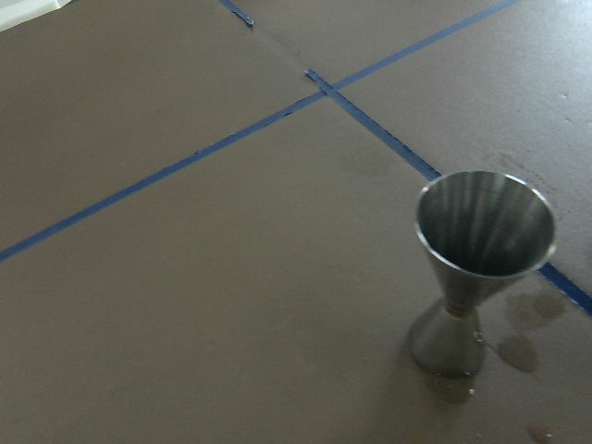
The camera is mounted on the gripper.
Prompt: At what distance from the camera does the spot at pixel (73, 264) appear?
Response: 32.0cm

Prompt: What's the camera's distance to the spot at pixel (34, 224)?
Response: 35.1cm

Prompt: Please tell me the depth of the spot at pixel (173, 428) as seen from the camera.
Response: 24.0cm

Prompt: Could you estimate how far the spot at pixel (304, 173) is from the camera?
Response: 34.1cm

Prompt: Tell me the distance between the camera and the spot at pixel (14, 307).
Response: 30.5cm

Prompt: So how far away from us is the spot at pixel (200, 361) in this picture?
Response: 26.1cm

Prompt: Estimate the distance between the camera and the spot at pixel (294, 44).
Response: 45.2cm

